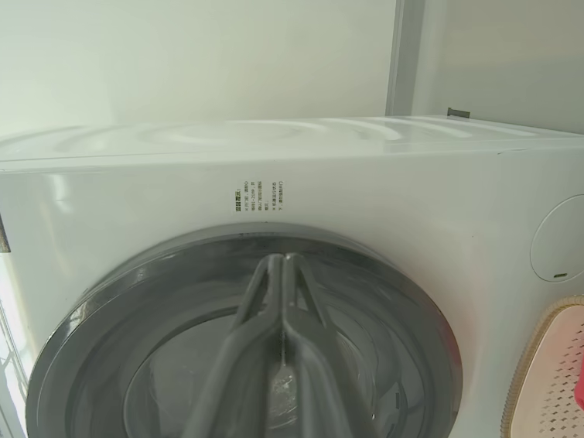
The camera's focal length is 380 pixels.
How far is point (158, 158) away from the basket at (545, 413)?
~557mm
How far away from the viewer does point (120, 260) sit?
~385mm
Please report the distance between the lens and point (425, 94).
~1001mm
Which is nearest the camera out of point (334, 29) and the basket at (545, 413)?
the basket at (545, 413)
